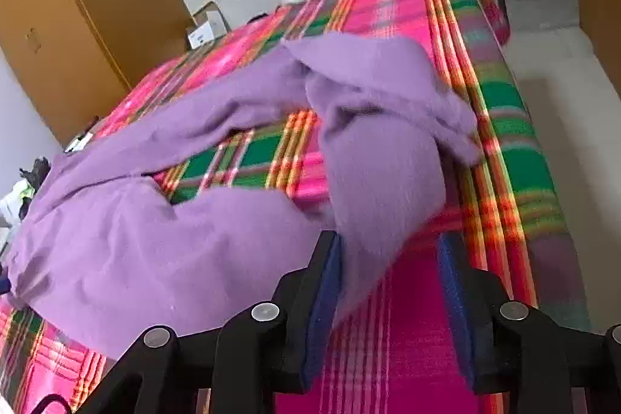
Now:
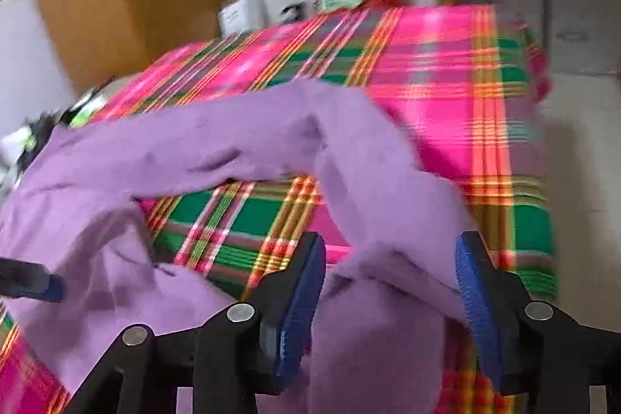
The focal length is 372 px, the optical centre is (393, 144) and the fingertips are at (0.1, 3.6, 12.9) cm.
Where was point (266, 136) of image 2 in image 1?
[259, 85]
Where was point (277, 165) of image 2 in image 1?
[272, 105]
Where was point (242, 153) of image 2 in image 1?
[239, 104]
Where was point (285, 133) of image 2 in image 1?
[275, 77]
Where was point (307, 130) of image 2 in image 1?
[294, 71]
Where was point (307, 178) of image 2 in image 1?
[301, 111]
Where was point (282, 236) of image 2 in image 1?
[286, 156]
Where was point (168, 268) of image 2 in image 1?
[186, 203]
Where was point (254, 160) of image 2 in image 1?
[251, 108]
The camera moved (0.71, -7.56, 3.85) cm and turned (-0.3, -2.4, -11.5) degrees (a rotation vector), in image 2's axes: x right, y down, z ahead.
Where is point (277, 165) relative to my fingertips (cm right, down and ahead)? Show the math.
Match in image 1: (272, 105)
Lens distortion: small
Corrected for the turn = (272, 105) rotated by (0.3, 2.4, 11.5) degrees = (299, 82)
Disparity in y = 82 - 165 = -83 px
Pixels from centre = 82 - 144 = -62 px
Depth = (focal length × move down - pixels from centre × move ahead) / disparity = (372 × (-7.56) - (-62) × 3.85) / (-83) = (-2812.32 - (-238.7)) / (-83) = -2573.62 / (-83) = 31.0 cm
Right of the camera ≈ -10.0 cm
Down from the camera ≈ 1.8 cm
From the fingertips = (right, down, depth) - fingertips = (-10.0, 1.8, 31.0) - (0.1, 3.6, 12.9) = (-10.1, -1.8, 18.1) cm
Between the fingers? no
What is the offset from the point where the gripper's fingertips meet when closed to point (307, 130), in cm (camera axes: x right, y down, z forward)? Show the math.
Match in image 1: (294, 71)
Lens distortion: small
Corrected for the turn = (294, 71) rotated by (0.3, 2.4, 11.5) degrees = (327, 53)
Disparity in y = 53 - 130 = -77 px
Pixels from centre = 53 - 144 = -91 px
Depth = (focal length × move down - pixels from centre × move ahead) / disparity = (372 × (-7.56) - (-91) × 3.85) / (-77) = (-2812.32 - (-350.35)) / (-77) = -2461.97 / (-77) = 32.0 cm
Right of the camera ≈ -7.6 cm
Down from the camera ≈ -1.2 cm
From the fingertips = (right, down, depth) - fingertips = (-7.6, -1.2, 32.0) - (0.1, 3.6, 12.9) = (-7.7, -4.8, 19.1) cm
Between the fingers? no
